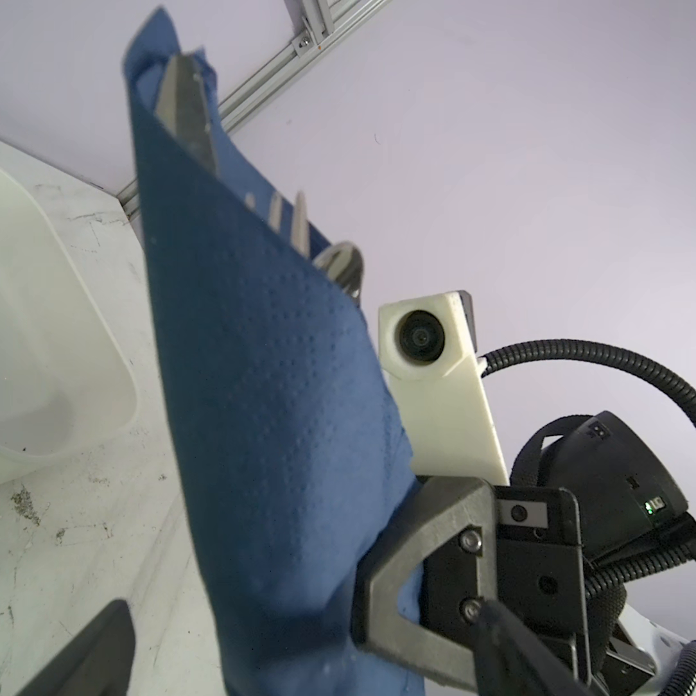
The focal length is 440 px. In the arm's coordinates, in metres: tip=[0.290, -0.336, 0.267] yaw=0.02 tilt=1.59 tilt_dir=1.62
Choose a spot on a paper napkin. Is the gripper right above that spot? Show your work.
Paper napkin: at (271, 400)
Where the gripper would land: left of the image
Error right in the image ≈ -0.047 m (measured in the arm's xy plane; from this camera angle, the point appears right of the landing spot)
Error up in the image ≈ -0.002 m
Image right, in the arm's axes = (cos(yaw), sin(yaw)) = (cos(0.02), sin(0.02)) = (1.000, 0.020)
Image up, in the arm's axes = (-sin(yaw), cos(yaw)) = (-0.020, 1.000)
Move = error right × image right + error up × image up = -0.047 × (1.000, 0.020) + (-0.002) × (-0.020, 1.000) = (-0.047, -0.003) m
Goal = tip + move = (0.290, -0.336) + (-0.047, -0.003) = (0.243, -0.339) m
Length of the move = √((-0.047)² + (-0.003)²) = 0.047 m
Lined up (within 0.02 m)? 0.047 ≥ 0.02, so no
